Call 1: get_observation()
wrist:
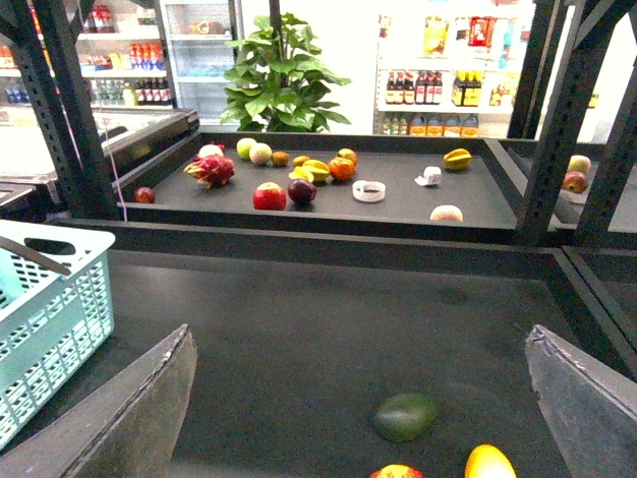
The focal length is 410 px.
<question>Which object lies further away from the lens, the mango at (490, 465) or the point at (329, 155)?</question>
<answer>point at (329, 155)</answer>
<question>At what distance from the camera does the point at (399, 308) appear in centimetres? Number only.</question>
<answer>78.1</answer>
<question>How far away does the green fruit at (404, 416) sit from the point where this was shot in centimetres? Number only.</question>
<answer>52.9</answer>
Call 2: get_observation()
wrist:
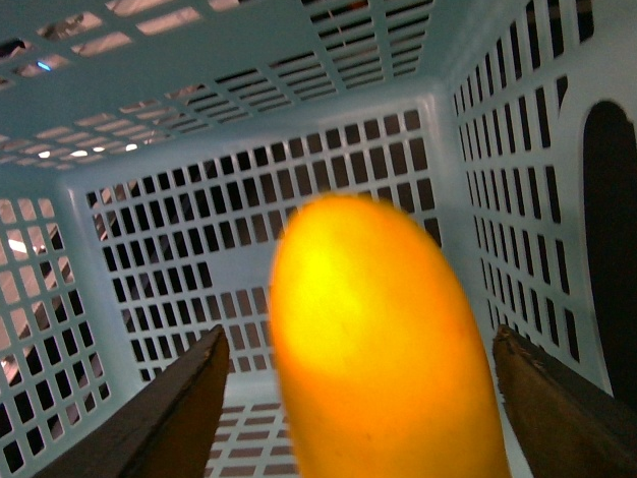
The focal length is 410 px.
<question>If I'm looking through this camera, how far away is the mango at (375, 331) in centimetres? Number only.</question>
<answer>8.3</answer>
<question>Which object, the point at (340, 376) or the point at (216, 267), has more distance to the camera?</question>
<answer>point at (216, 267)</answer>
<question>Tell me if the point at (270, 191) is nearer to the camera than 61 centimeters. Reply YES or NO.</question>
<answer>YES</answer>
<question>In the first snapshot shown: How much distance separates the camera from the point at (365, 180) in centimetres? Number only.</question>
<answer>132.8</answer>
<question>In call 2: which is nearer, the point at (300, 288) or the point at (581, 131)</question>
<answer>point at (300, 288)</answer>
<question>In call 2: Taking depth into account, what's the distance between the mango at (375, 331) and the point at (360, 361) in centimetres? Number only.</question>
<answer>0.7</answer>
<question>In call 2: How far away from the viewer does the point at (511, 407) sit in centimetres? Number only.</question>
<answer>8.9</answer>
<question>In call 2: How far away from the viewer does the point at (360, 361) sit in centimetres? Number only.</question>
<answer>8.2</answer>
